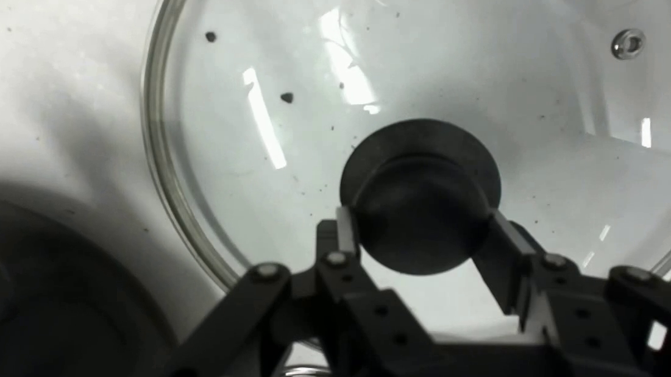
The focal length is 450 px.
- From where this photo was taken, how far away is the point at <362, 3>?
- Somewhere near 19.9 centimetres.
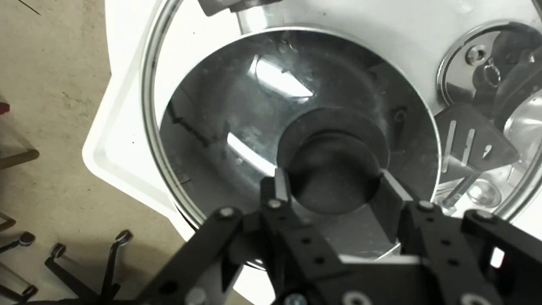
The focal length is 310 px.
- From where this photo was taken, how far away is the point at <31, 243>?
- Somewhere near 152.6 centimetres.
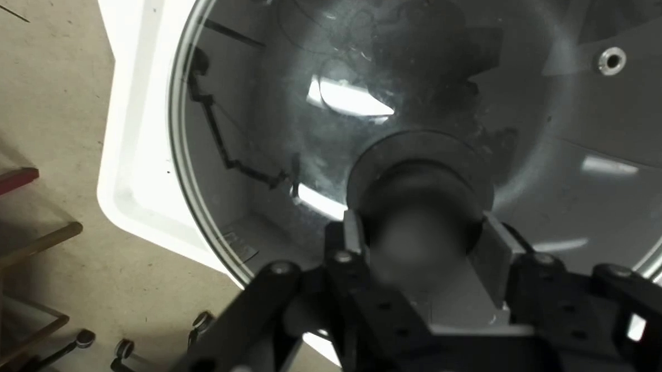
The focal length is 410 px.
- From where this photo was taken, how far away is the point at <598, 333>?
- Somewhere near 8.8 centimetres.
